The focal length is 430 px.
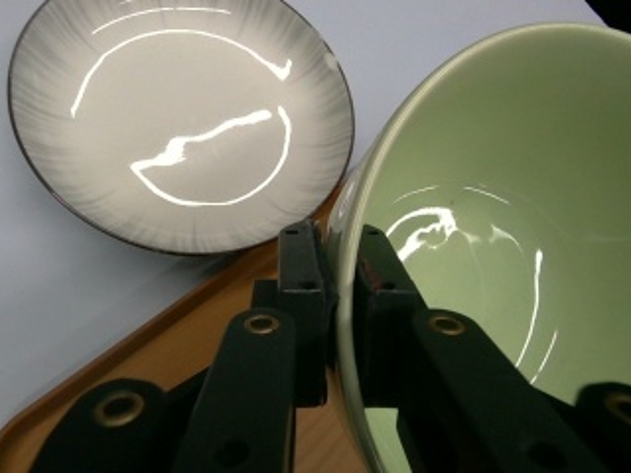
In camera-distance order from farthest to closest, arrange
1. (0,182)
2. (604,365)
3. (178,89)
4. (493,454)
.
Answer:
(178,89), (0,182), (604,365), (493,454)

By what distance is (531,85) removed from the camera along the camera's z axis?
13.2cm

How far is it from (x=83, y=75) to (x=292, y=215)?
14.2cm

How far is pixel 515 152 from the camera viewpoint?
169 millimetres

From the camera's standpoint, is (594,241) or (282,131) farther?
(282,131)

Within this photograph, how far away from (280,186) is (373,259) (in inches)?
6.53

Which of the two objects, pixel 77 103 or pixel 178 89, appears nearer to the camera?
pixel 77 103

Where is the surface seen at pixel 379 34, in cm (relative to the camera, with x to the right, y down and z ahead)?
(4.8, -15.2, 32.6)

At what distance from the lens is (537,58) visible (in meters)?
0.12

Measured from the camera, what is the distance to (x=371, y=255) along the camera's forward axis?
93 millimetres

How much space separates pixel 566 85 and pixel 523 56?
0.095 ft

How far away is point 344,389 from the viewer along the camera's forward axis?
8.0 cm

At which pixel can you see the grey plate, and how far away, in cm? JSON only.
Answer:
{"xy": [174, 119], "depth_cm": 24.5}

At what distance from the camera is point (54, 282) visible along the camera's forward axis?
0.20 metres

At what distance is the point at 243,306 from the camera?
230 mm

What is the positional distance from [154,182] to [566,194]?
19.5cm

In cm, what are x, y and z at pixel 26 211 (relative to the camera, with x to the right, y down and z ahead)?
(-14.8, -1.3, 20.8)

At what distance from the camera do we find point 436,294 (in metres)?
0.17
